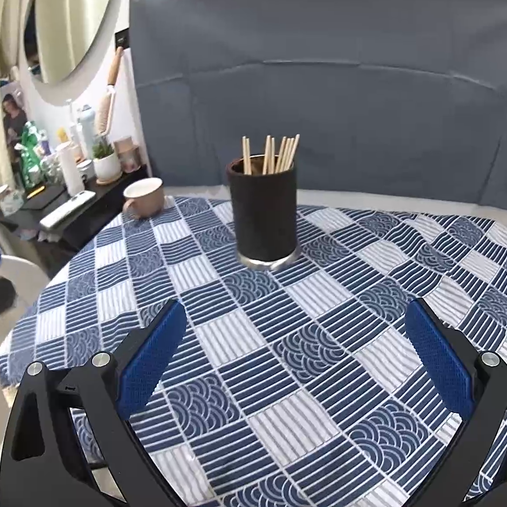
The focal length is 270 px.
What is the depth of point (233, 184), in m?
0.39
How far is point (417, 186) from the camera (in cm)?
61.4
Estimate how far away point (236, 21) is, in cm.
47.3
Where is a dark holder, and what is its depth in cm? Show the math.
Pixel: (264, 201)
Opposite edges: (234, 215), (296, 213)
Size in the image = √((296 - 234)² + (215 - 213)²) = 62 px
True size ≈ 9.7 cm
Distance from the camera = focal length · true size / size in the image = 270 · 9.7 / 62 = 42.2 cm
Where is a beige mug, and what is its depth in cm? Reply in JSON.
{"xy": [146, 193], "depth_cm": 55.3}
